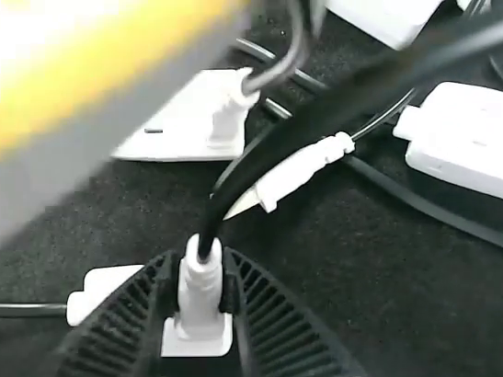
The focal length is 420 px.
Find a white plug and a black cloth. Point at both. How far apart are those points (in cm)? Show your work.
White plug: pixel (466, 133), depth ≈ 13.7 cm
Black cloth: pixel (427, 303), depth ≈ 14.4 cm
Offset across the image ≈ 5.8 cm
Depth offset = 14.4 - 13.7 = 0.7 cm
Total distance = √(offset across the image² + depth offset²) = √(5.8² + 0.7²) = 5.8 cm
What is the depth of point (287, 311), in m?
0.106
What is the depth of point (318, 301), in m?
0.147
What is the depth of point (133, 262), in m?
0.155
